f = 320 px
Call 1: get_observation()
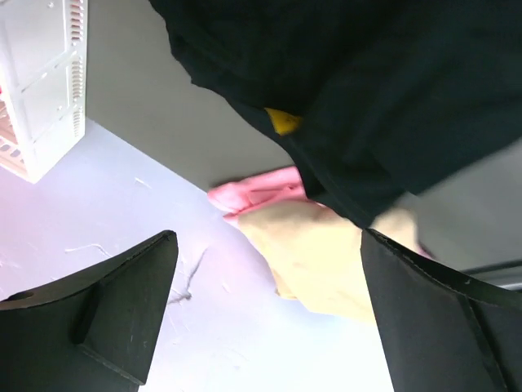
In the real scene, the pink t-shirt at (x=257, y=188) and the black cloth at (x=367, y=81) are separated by 188 mm, point to point.
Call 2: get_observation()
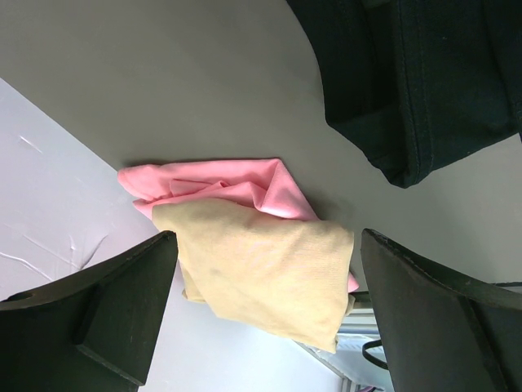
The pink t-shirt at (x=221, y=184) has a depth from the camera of 282 mm.
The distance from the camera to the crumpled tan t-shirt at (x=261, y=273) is 271 mm.
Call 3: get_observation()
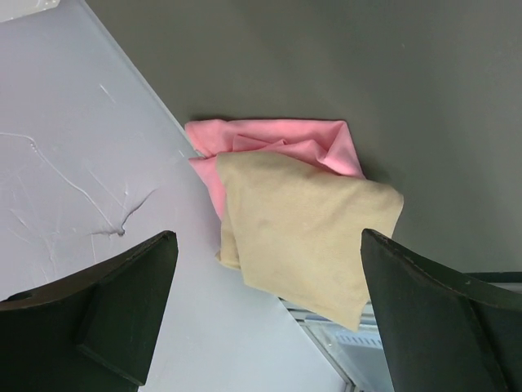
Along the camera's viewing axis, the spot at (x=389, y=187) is 269 mm out.
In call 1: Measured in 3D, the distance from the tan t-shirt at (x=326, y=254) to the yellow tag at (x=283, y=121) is 137 mm.
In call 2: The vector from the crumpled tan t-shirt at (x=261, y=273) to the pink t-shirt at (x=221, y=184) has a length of 85 mm.
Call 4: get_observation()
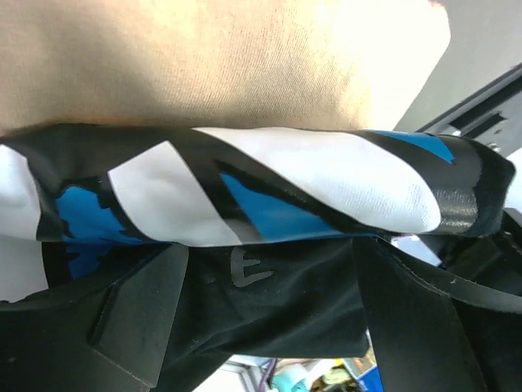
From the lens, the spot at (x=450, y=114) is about 270 mm away.
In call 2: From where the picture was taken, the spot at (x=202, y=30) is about 191 mm away.
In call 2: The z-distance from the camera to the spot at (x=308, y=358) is 587 mm.
